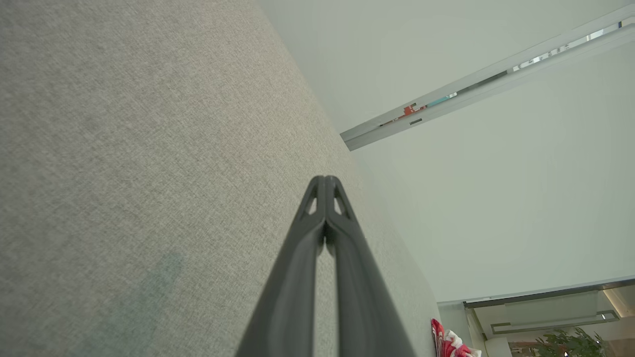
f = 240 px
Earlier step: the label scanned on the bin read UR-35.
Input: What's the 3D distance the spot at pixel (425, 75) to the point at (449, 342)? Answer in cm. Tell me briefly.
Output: Just about 63.3cm.
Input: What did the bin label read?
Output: UR-35
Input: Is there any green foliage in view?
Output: Yes, some green leaves show near the bottom right corner.
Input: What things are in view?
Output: A dark gripper, a speckled grey-beige surface, a pale panel with a narrow slot, a red and white item, a dark-framed opening and green leaves.
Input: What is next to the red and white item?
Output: The speckled grey-beige surface
